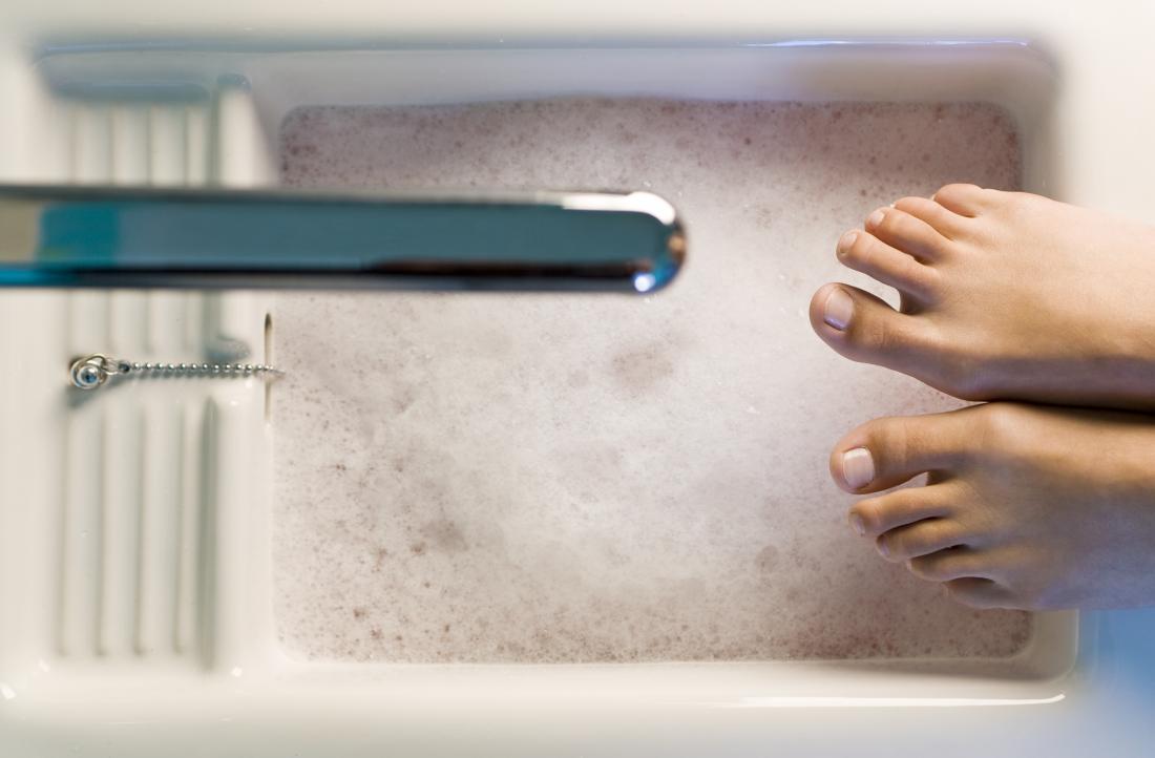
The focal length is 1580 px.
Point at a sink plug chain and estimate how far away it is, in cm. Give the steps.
Location: (117, 366)
Endpoints: (70, 371), (284, 374)
Size in the image = √((284 - 70)² + (374 - 371)²) = 214 px
Real size ≈ 10.0 cm
Distance from the camera = focal length · real size / size in the image = 1580 · 10.0 / 214 = 73.8 cm
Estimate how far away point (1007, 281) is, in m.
0.709
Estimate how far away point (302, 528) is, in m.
0.783
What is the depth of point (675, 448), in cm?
79.0
